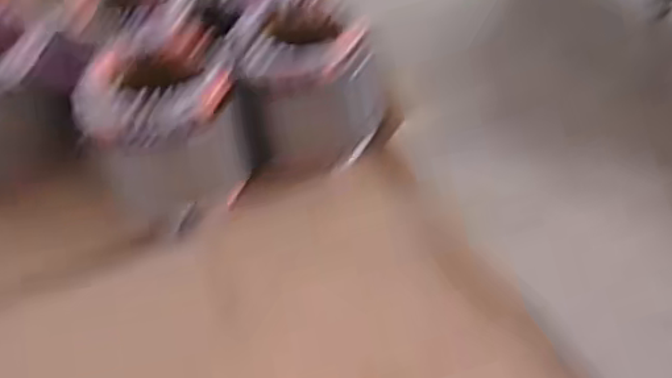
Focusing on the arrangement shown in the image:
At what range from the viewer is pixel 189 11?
34.54 inches

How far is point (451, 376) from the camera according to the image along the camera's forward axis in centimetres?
65.2

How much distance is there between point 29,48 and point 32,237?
0.703 feet

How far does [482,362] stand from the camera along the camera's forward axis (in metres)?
0.654

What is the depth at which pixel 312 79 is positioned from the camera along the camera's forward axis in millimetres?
766

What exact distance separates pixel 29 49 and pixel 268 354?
17.44 inches

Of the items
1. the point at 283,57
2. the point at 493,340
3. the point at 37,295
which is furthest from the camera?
the point at 37,295

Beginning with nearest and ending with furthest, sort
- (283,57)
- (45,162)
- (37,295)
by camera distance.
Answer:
(283,57), (37,295), (45,162)

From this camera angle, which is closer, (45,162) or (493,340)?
(493,340)

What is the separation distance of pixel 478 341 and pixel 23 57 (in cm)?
57.8

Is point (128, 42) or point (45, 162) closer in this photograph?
point (128, 42)

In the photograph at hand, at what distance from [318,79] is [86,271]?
0.346m

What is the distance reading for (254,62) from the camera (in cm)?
75.8

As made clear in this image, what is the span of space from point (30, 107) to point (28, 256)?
7.25 inches

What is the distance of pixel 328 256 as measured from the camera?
0.762 metres

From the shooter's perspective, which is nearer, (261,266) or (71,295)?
(261,266)

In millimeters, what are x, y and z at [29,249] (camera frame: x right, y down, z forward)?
(-343, 67, 870)

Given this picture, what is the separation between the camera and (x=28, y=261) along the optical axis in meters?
0.862

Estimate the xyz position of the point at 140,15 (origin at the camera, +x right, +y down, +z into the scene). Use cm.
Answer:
(-21.7, -19.4, 84.0)

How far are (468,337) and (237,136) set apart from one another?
336 mm

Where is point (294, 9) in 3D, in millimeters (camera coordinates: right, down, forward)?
(-47, -204, 840)

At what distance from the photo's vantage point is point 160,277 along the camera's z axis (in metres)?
0.859

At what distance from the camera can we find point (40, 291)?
846 mm
